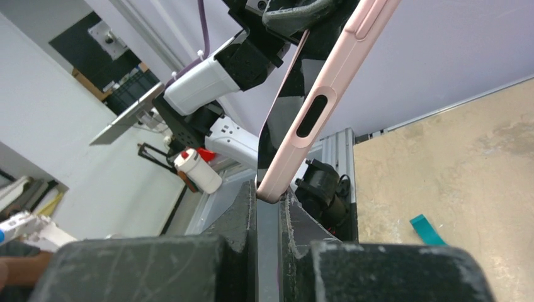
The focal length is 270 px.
Q1. what's the forward distance to the pink case seen at (373, 12) from the fingertips along the gripper's axis
A1. Roughly 1.0 centimeters

Q2. How far are the gripper fingertips from the phone seen at (283, 152)?
A2. Roughly 4.4 centimeters

Q3. Which way is the pink case seen at (373, 12) from the gripper, left or right?
A3. Right

